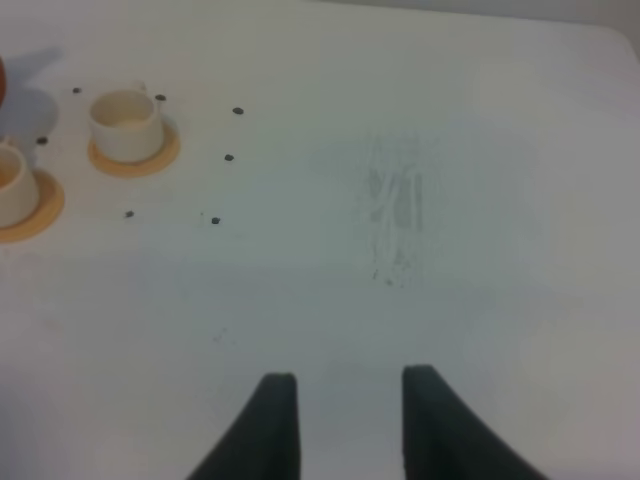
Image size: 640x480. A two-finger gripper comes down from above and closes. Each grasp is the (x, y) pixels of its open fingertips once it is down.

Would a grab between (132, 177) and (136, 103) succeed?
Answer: Yes

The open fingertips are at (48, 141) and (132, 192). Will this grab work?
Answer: No

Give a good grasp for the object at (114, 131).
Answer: [[80, 147], [178, 129]]

